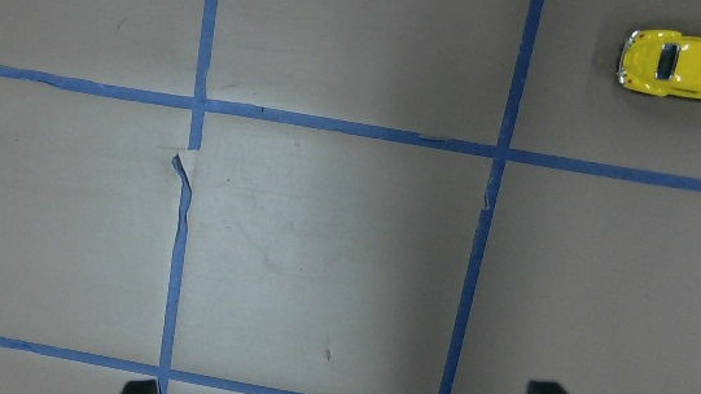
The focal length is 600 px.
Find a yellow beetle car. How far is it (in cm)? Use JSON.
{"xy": [660, 64], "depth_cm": 42.0}
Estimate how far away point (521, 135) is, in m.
0.468
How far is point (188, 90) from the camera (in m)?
0.480
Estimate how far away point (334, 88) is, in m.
0.471
